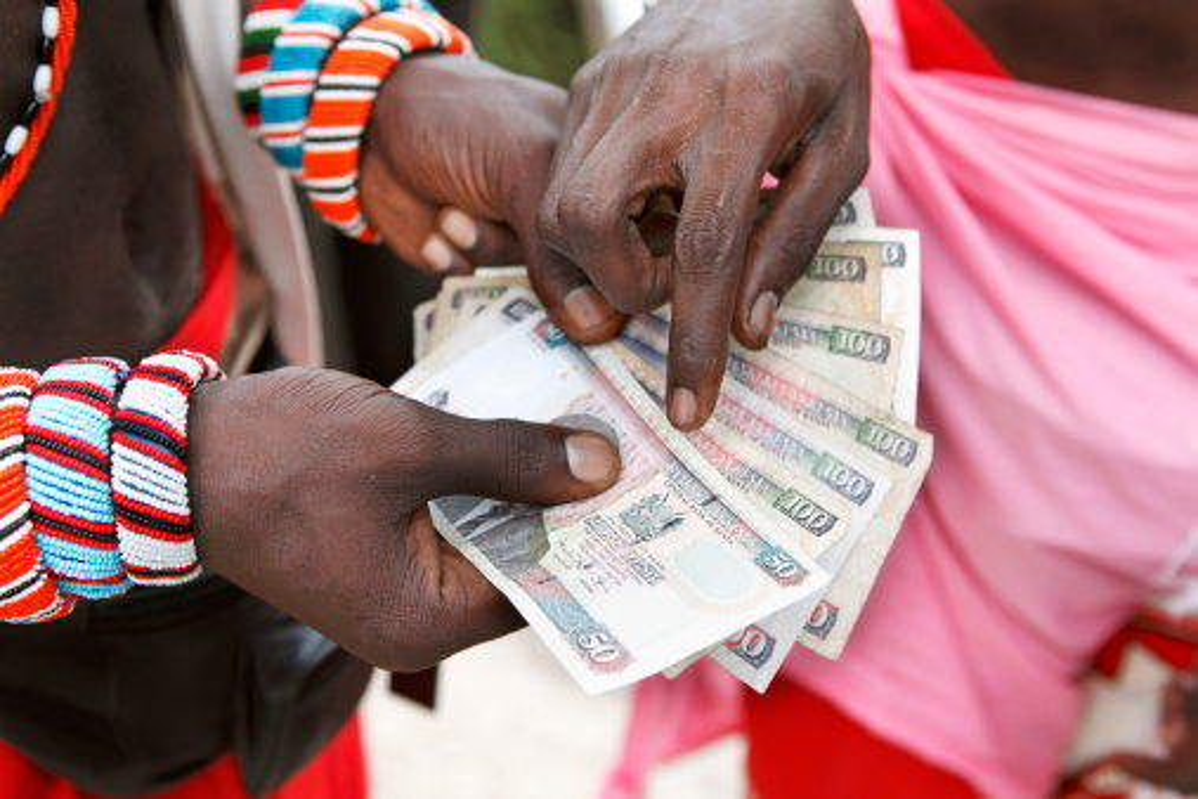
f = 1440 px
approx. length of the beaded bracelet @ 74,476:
7.3 cm.
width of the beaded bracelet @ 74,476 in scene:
2.5 cm.
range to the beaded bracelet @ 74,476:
44.6 cm.
